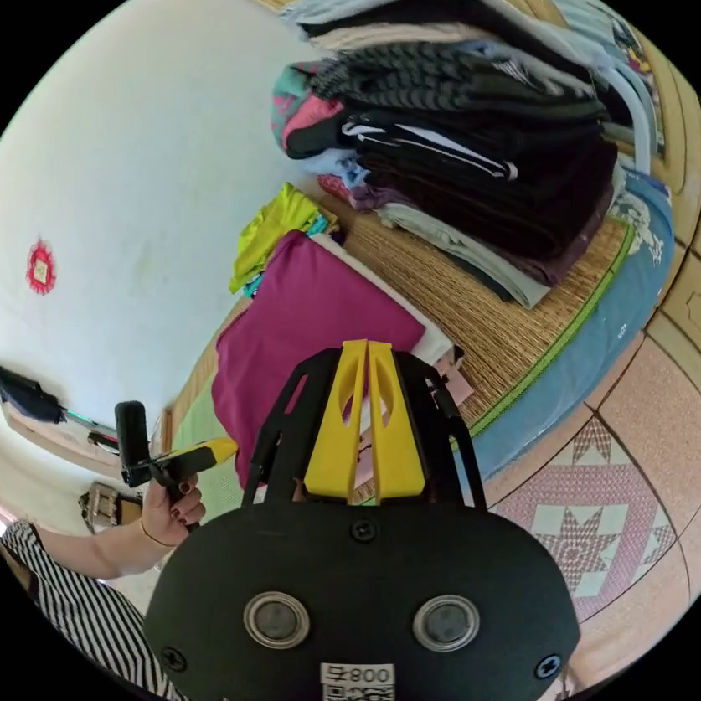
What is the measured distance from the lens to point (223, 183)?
0.74 m

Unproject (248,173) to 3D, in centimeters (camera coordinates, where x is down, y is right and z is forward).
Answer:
(-71.9, -42.9, 75.0)

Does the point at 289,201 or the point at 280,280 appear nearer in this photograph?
the point at 280,280

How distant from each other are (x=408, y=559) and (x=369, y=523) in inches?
0.49

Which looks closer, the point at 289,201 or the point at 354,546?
the point at 354,546

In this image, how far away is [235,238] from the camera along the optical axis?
0.91 m

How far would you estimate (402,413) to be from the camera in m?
0.08

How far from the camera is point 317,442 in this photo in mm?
72

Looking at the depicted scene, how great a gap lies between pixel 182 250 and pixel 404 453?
118.2cm

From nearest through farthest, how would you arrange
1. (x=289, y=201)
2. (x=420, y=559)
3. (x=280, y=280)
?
1. (x=420, y=559)
2. (x=280, y=280)
3. (x=289, y=201)

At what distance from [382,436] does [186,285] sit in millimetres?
1192

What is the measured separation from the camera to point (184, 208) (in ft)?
2.40

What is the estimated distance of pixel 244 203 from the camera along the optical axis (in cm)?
83.5

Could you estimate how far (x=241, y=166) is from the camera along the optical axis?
0.72 meters

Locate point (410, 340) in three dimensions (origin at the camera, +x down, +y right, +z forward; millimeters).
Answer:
(-10, 57, 217)

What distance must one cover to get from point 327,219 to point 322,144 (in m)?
0.22

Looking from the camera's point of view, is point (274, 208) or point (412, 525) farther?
point (274, 208)

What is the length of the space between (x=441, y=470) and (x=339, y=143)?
0.66 meters

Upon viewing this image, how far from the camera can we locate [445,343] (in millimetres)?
202

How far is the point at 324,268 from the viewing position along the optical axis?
32.6cm

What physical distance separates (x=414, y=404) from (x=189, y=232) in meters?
1.16

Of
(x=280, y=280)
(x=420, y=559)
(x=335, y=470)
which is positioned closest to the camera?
(x=420, y=559)

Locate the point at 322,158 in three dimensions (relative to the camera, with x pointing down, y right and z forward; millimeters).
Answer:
(-555, -88, 545)
